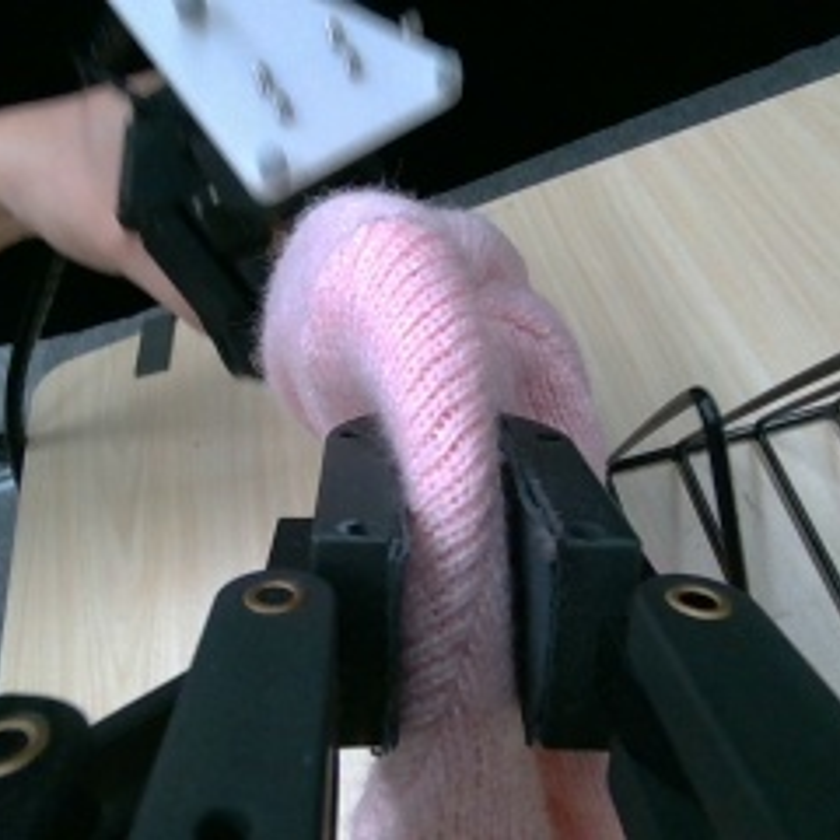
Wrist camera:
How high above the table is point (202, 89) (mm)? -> 213 mm
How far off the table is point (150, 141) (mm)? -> 192 mm
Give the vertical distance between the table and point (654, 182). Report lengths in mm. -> 0 mm
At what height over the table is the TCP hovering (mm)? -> 200 mm
